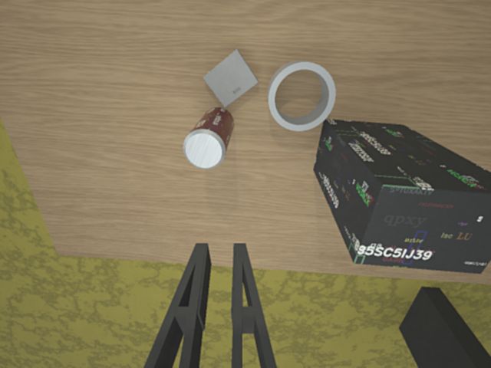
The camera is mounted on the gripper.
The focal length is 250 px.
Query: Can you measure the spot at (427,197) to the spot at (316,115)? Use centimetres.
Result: 20.6 centimetres.
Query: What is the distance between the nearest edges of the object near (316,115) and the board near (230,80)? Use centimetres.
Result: 1.7 centimetres.
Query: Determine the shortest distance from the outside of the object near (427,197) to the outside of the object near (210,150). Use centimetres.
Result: 14.7 centimetres.
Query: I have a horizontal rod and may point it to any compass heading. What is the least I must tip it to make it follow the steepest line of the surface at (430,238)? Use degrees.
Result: 0 degrees.
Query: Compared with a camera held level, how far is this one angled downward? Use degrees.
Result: 61 degrees.
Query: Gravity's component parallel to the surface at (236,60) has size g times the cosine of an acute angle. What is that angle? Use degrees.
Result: 90 degrees.
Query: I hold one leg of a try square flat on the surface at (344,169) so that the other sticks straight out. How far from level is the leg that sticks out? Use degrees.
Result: 0 degrees.
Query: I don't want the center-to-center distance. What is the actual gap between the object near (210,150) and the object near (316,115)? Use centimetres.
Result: 6.2 centimetres.
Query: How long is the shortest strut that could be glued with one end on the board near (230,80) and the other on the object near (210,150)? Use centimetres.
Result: 0.5 centimetres.
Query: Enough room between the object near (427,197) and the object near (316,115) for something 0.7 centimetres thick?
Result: Yes.
